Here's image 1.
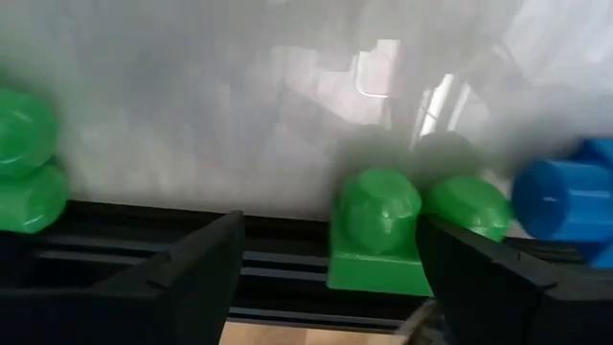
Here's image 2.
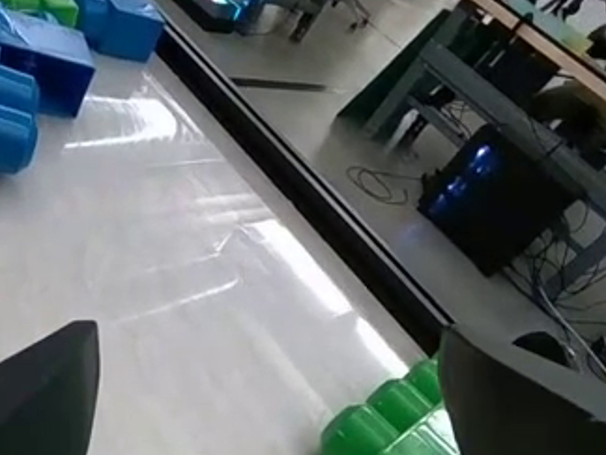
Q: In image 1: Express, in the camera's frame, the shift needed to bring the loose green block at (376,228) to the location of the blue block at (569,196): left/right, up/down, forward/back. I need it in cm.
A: 6.0cm right, 1.1cm up, 0.7cm back
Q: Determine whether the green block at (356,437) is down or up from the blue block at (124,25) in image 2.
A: down
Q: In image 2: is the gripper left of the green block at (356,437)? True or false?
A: true
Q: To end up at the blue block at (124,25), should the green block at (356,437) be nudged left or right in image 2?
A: left
